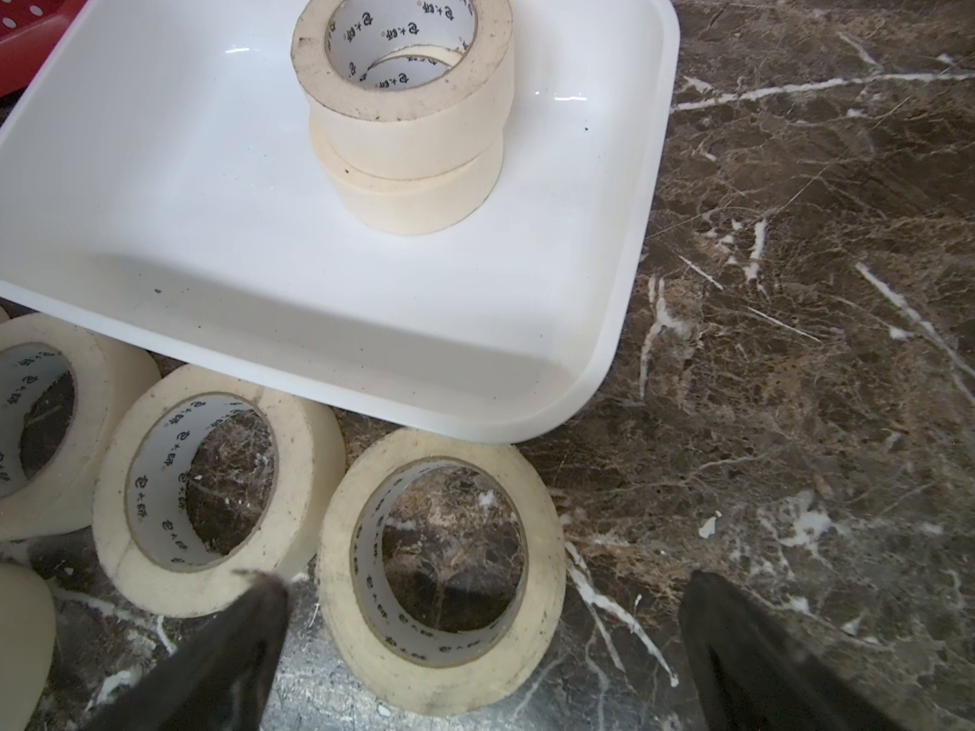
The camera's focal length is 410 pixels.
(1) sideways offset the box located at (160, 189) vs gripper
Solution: 24.0 cm to the left.
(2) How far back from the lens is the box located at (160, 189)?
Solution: 29.5 cm.
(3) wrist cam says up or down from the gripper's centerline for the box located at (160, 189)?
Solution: Up.
